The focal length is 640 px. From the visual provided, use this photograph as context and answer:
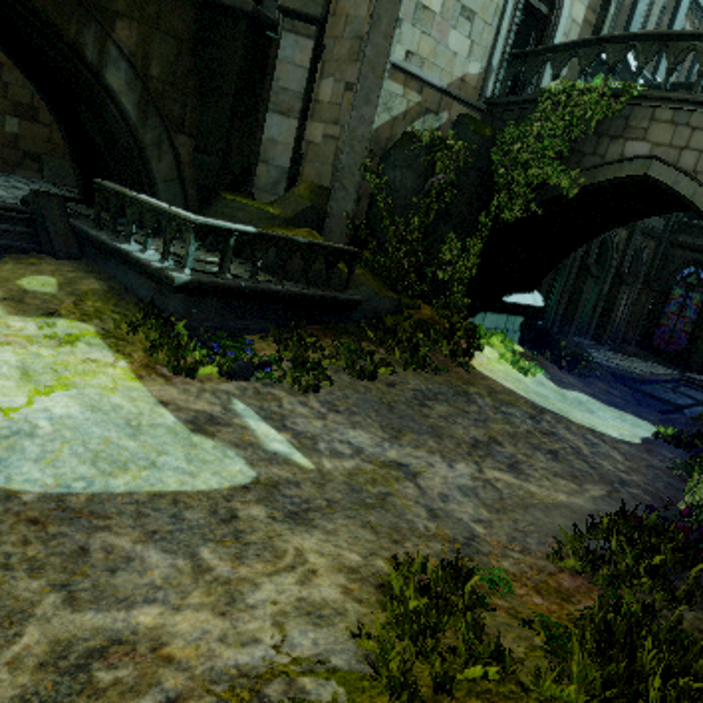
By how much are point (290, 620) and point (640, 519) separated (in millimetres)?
5337

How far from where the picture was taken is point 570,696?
3.91 m

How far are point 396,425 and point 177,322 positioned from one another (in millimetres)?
3943

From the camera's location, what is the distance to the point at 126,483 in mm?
6449

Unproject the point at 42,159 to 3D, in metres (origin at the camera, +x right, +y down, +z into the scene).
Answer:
(-8.77, -5.41, 19.81)

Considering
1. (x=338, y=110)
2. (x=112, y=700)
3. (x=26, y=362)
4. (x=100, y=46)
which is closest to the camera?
(x=112, y=700)

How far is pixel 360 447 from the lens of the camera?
879cm

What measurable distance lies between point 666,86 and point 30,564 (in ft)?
45.7

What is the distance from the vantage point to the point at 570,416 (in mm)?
12846

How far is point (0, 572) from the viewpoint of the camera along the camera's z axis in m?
4.84

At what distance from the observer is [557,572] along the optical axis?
267 inches

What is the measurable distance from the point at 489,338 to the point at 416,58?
22.1ft

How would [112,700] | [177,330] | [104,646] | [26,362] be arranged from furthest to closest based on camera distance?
1. [177,330]
2. [26,362]
3. [104,646]
4. [112,700]

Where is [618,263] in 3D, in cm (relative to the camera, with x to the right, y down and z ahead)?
(1156, -374, 2669)

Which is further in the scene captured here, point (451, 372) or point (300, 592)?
point (451, 372)

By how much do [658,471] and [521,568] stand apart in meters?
5.80

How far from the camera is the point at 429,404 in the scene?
35.9 feet

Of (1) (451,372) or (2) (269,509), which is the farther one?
(1) (451,372)

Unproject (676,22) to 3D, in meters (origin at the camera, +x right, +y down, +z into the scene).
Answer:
(13.10, -13.08, 25.37)

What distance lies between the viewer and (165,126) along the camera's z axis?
540 inches

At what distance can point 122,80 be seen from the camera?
508 inches

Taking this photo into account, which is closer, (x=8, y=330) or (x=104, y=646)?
(x=104, y=646)

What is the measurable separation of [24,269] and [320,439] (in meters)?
6.70
